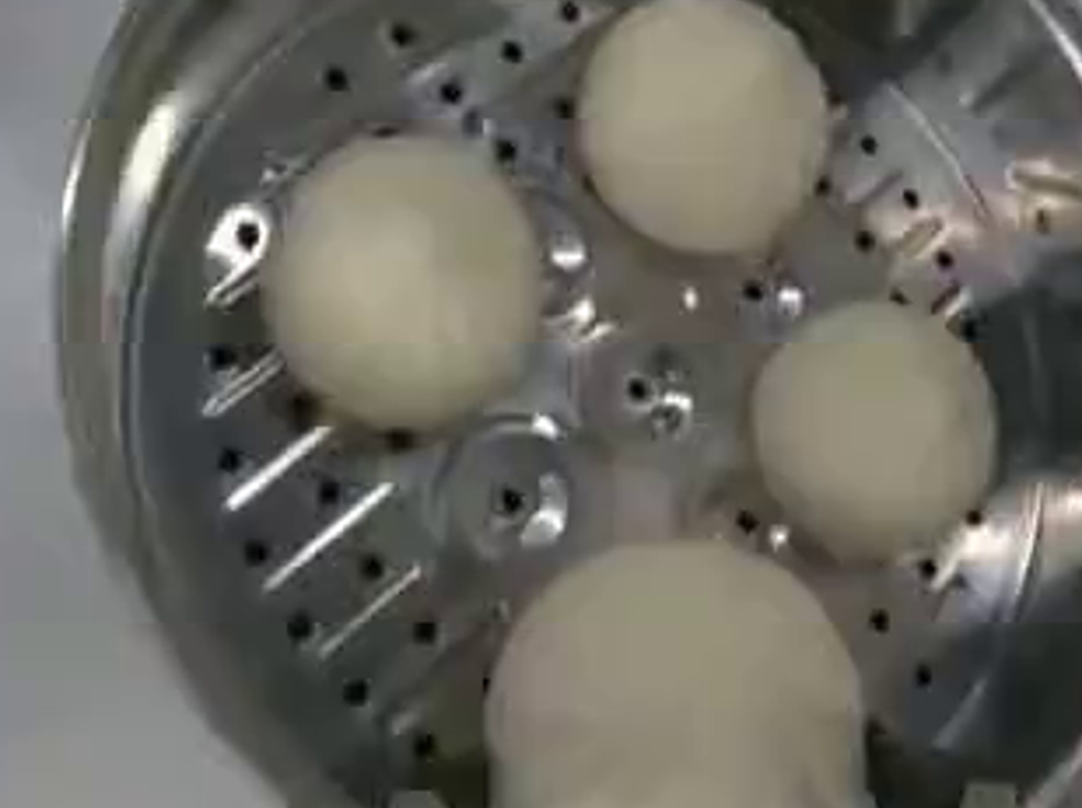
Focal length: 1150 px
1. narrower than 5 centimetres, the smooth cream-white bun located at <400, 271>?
No.
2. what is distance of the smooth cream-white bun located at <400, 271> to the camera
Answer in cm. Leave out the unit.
27.9
